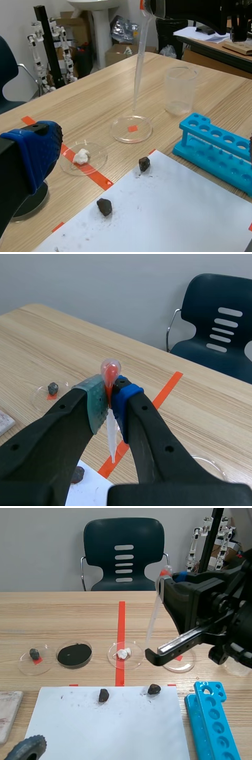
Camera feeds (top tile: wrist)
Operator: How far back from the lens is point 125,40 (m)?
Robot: 2.455 m from the camera.
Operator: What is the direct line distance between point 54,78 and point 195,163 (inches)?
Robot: My estimate is 70.6 in.
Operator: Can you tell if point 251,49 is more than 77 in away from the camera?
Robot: no
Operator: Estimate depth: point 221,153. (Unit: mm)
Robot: 416 mm or so.
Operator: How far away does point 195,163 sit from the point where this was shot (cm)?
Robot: It's roughly 41.6 cm from the lens.
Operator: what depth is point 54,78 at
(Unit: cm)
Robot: Approximately 198.6 cm.
